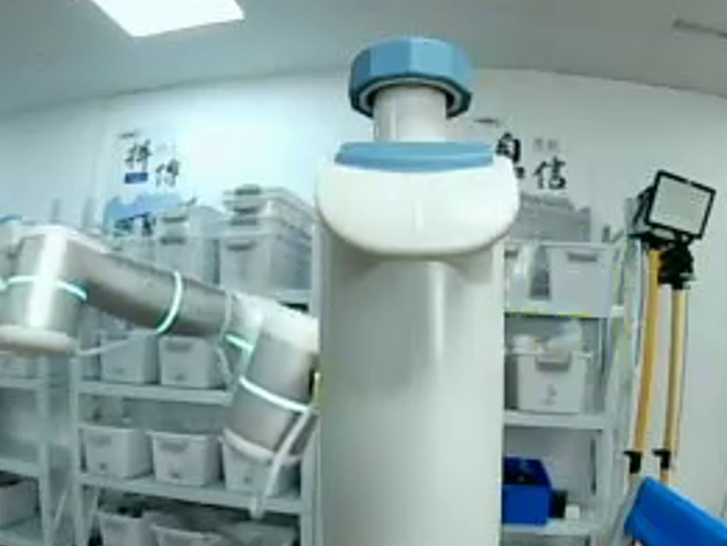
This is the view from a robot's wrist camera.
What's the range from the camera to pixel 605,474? 2.32 meters
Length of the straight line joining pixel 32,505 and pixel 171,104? 2.38 meters
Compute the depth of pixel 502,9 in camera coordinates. 2.35 meters
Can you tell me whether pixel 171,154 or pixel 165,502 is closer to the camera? pixel 165,502
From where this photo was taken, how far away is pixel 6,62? 2.71 meters
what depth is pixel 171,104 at 3.16 meters
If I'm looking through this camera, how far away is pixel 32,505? 2.76 meters
